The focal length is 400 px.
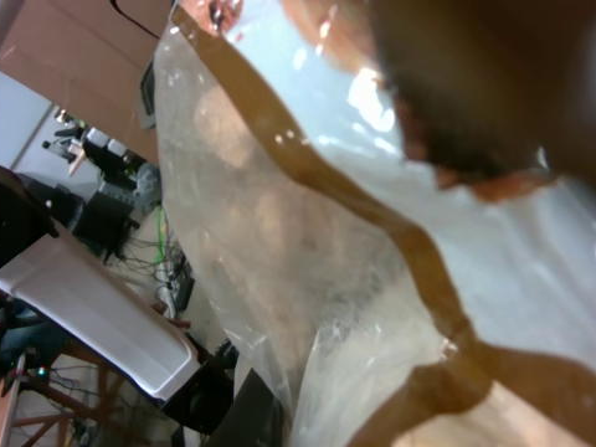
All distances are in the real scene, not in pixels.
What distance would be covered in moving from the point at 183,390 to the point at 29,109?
3769 mm

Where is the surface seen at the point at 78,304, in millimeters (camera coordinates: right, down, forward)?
(-195, 72, 366)

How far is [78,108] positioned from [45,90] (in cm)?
5.8

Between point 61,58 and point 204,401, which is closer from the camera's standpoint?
point 204,401

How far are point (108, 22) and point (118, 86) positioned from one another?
0.109m

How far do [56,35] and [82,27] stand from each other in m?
0.044

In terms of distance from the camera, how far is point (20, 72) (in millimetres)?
711

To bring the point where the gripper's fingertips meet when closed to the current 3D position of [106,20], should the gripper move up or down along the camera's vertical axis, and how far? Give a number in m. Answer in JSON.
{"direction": "up", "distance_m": 0.398}

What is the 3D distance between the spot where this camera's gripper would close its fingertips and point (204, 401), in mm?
413

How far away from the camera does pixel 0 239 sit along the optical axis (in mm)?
309

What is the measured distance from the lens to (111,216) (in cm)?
358.0

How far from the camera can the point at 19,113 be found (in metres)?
3.359

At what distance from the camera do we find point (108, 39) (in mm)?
738

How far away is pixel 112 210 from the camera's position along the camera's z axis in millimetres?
3598

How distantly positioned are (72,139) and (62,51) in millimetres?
3065

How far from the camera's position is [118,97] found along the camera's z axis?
769mm

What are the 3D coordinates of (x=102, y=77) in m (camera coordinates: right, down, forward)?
(-0.357, -0.268, 0.749)

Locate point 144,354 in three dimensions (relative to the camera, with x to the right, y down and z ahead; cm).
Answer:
(-15.3, 13.2, 41.1)

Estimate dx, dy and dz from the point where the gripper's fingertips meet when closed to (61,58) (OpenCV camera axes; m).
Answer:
(-0.419, -0.324, 0.626)

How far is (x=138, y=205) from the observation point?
366.2 cm

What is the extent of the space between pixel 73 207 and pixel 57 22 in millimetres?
3110

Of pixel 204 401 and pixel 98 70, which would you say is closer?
pixel 204 401

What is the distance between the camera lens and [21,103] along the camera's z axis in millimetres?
3346
